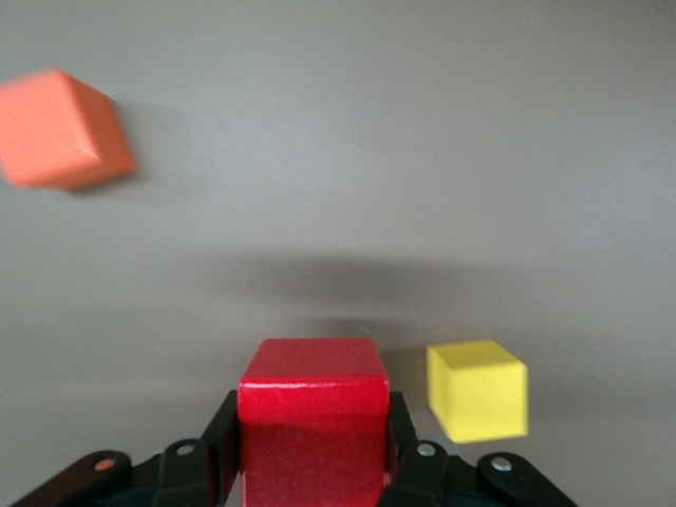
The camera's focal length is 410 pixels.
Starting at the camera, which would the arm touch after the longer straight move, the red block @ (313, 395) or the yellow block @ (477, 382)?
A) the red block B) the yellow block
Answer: B
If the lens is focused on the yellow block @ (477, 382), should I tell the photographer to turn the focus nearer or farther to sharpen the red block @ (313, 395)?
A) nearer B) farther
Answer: A
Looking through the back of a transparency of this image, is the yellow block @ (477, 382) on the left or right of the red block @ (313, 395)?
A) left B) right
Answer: A
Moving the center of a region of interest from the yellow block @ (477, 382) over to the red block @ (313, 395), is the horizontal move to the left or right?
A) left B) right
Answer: A
